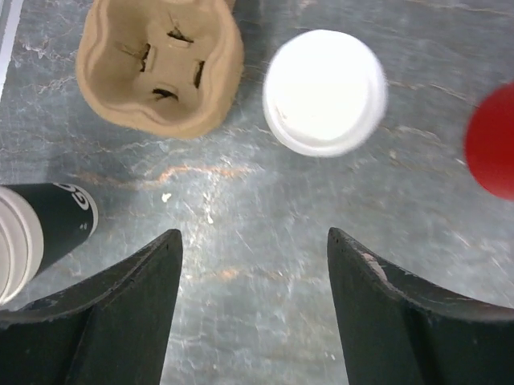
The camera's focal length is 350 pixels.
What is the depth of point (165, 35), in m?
0.275
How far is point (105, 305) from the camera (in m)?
0.075
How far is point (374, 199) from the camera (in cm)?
31.9
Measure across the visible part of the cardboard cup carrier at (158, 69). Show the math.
True size ~ 11.7 cm
Edge pixels: (75, 69), (242, 69)
Size in the image = 242 - 75 = 167 px
